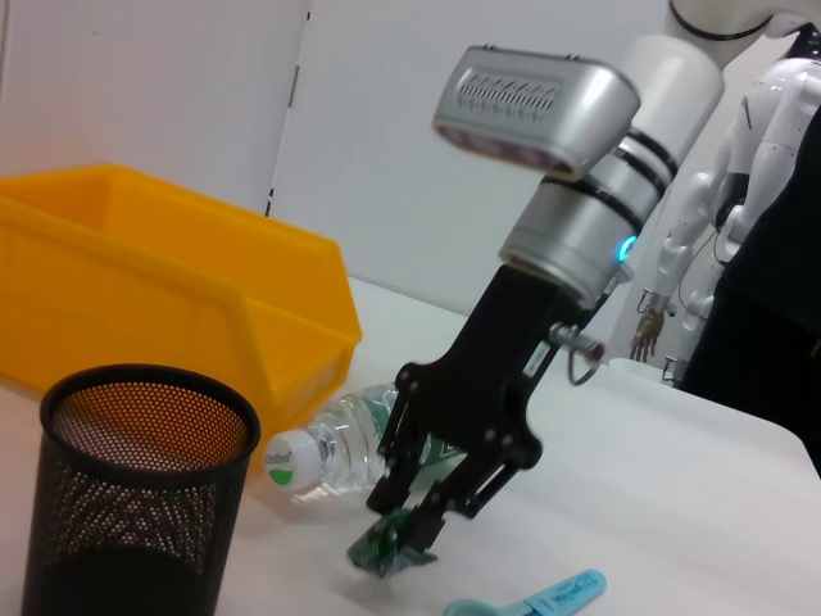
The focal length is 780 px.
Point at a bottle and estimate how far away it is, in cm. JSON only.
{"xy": [338, 447], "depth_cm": 44.5}
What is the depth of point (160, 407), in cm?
34.7
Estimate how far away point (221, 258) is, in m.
0.560
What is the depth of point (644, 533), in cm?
52.6
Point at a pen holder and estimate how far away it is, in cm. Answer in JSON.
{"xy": [141, 494], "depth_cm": 27.9}
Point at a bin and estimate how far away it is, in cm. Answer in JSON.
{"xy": [154, 300], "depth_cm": 43.7}
